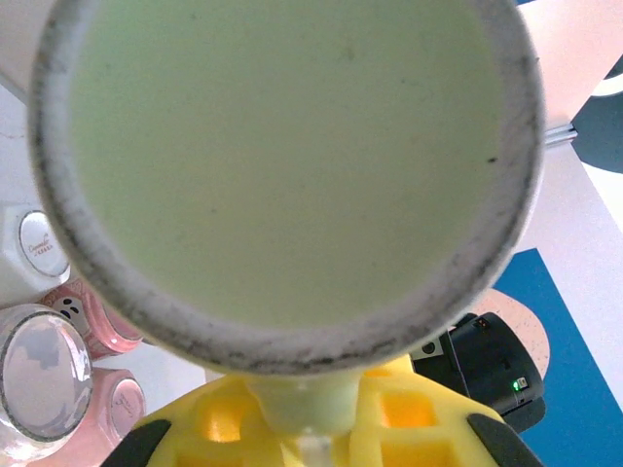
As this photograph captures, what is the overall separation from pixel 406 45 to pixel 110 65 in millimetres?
40

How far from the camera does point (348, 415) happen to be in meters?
0.061

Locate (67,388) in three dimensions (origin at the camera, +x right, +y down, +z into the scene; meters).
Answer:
(-0.147, 0.094, 0.228)

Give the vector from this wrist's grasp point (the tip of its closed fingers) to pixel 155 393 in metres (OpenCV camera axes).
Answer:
(-0.227, 0.197, 0.454)

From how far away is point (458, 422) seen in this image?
2.38 inches

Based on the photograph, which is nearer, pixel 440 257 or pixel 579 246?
pixel 440 257

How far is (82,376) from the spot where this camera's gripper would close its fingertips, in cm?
21.7

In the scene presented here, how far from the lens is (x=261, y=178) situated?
0.049m

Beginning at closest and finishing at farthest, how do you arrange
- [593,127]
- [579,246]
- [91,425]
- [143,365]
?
[91,425] < [143,365] < [579,246] < [593,127]

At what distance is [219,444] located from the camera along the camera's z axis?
5.7 cm

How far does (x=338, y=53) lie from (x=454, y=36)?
1.6cm

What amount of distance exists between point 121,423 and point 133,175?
0.291 meters

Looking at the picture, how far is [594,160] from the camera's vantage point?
216.3 cm

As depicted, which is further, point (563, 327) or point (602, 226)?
point (602, 226)

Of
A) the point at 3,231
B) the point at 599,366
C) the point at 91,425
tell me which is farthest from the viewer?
the point at 599,366

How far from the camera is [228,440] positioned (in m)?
0.060

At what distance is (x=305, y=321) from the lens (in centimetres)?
4.8

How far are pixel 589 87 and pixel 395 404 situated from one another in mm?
947

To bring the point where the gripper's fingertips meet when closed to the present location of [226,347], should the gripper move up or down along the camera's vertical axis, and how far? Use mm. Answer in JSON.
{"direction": "up", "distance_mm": 20}

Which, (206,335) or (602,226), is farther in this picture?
(602,226)

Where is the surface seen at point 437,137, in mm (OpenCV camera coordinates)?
(16, -12, 49)

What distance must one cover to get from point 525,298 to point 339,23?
881 mm

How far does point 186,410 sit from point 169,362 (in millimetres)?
617

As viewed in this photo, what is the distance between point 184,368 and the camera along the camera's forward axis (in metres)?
0.669

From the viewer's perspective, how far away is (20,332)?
0.670 ft

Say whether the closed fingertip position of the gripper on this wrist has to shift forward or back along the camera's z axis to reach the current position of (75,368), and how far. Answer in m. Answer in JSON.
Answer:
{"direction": "forward", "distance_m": 0.145}

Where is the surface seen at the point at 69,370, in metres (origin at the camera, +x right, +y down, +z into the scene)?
(-0.149, 0.085, 0.234)
